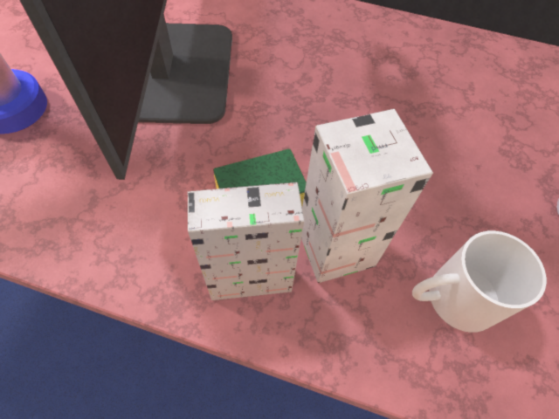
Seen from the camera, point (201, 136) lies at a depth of 58.0 centimeters.
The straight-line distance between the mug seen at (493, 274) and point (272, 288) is 25.5 centimeters.
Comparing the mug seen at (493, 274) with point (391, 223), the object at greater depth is the mug seen at (493, 274).
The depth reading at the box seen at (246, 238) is 33.6 centimeters.
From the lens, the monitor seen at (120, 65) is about 39.4 centimeters away.
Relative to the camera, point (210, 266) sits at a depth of 37.6 centimeters.
